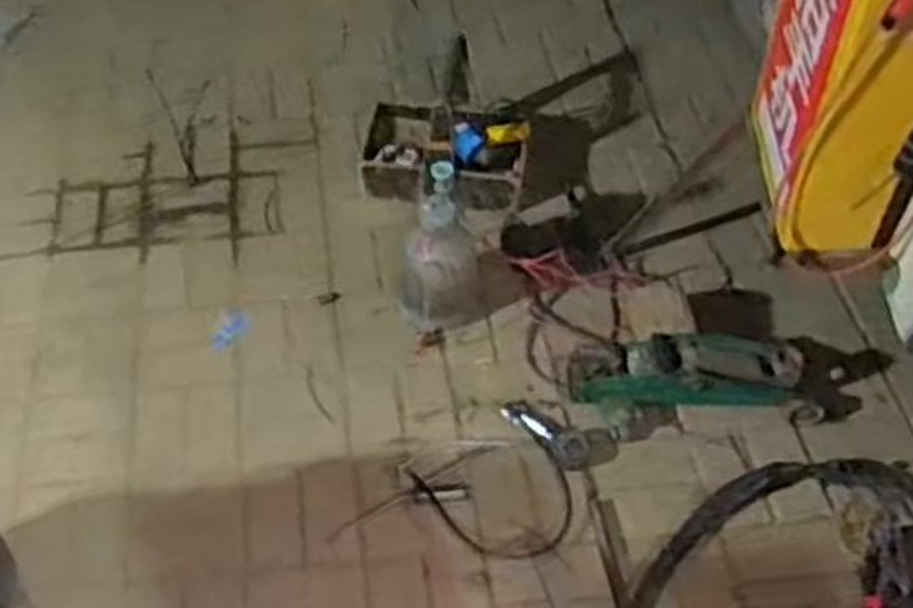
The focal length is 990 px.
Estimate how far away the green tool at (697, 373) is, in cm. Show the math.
Edges: (566, 372), (801, 373)
True span across the view ≈ 40.4 cm
Span in the image = √((801 − 566)² + (373 − 372)²) = 235 px
Distance = focal length × true span / span in the image = 990 × 40.4 / 235 = 170.2 cm
